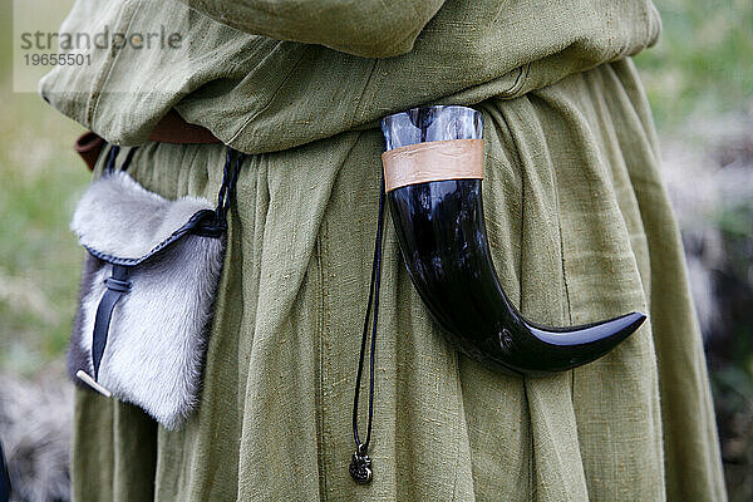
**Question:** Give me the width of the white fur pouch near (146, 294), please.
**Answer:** 10.2 cm

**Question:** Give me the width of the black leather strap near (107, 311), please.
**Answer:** 1.2 cm

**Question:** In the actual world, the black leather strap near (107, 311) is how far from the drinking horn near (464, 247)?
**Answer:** 29.4 cm

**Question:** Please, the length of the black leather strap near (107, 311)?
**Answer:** 9.1 cm

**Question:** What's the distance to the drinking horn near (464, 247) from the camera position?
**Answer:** 69.9 cm

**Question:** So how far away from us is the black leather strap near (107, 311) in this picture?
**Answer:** 80.6 cm

